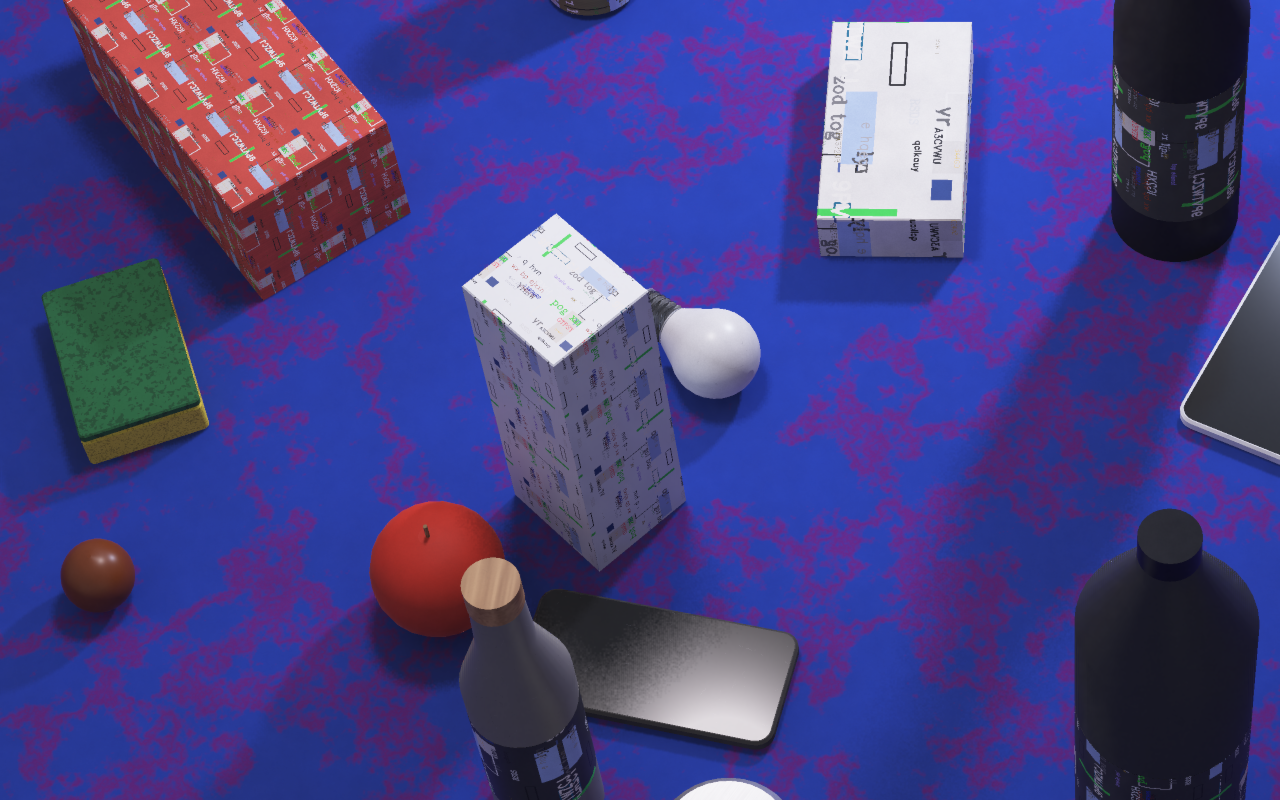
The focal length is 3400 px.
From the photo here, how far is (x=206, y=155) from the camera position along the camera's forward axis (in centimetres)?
204.3

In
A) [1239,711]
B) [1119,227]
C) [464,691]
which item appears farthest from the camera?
[1119,227]

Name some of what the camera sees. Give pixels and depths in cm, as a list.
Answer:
- ball [97,575]: 194.4 cm

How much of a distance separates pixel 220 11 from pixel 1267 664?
2.480 ft

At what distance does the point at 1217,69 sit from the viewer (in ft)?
6.204

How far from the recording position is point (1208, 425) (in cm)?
195.6

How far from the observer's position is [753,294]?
2053 millimetres

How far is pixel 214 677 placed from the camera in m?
1.943

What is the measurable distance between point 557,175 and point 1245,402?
1.490 ft

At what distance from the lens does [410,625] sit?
190.7 cm

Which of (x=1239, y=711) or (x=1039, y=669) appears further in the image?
(x=1039, y=669)

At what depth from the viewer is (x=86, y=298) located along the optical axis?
2.067 m

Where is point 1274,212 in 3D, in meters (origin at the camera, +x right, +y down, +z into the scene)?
(0.382, -0.113, 2.046)

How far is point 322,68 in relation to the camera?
81.56 inches

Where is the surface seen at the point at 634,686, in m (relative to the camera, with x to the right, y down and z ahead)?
(-0.003, 0.160, 1.900)

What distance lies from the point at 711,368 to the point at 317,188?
27.0cm

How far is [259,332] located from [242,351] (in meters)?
0.017

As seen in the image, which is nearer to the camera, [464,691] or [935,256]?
[464,691]
